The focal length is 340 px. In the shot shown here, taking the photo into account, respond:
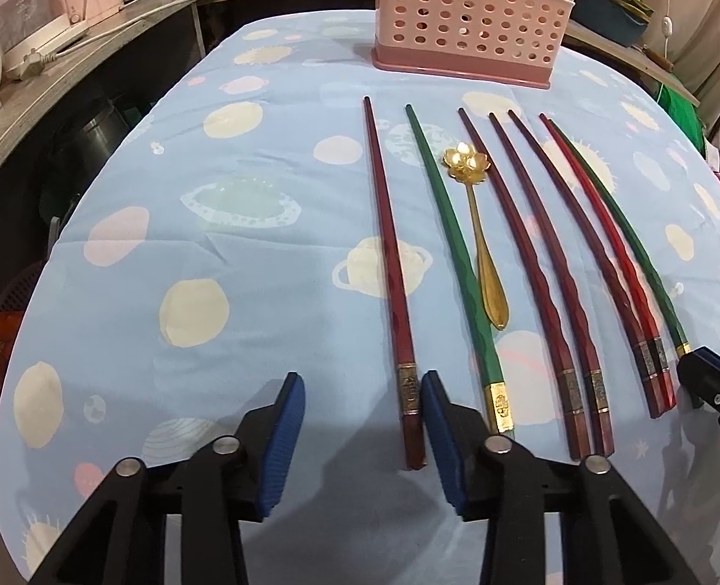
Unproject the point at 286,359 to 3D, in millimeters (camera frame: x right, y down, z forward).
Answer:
(-29, 27, 132)

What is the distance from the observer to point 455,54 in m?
0.247

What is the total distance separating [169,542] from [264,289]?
0.386 feet

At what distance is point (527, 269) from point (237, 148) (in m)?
0.187

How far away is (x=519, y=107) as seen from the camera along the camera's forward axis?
239 mm

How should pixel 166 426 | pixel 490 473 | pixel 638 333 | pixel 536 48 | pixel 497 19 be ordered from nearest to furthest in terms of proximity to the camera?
pixel 490 473 → pixel 166 426 → pixel 638 333 → pixel 497 19 → pixel 536 48

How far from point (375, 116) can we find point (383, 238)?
0.369 ft

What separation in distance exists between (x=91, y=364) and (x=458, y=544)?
6.94 inches

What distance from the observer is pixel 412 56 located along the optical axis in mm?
254

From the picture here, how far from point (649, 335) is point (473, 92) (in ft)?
0.761

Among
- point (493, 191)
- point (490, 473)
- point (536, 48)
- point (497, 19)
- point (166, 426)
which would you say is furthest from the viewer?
point (536, 48)

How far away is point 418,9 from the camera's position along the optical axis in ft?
0.696

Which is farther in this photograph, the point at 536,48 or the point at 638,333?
the point at 536,48

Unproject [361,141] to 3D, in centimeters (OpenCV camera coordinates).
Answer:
(0.1, -9.5, 20.2)

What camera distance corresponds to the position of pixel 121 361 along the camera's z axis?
0.417 feet

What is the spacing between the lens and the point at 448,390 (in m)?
0.127

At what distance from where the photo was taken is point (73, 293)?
14.3 centimetres

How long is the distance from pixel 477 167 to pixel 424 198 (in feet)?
0.142

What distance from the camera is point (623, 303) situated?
0.474ft

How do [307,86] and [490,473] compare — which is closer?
[490,473]

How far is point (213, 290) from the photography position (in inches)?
5.77

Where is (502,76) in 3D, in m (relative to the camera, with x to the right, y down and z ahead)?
(0.138, -0.208, 0.263)

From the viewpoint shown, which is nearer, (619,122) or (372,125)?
(372,125)
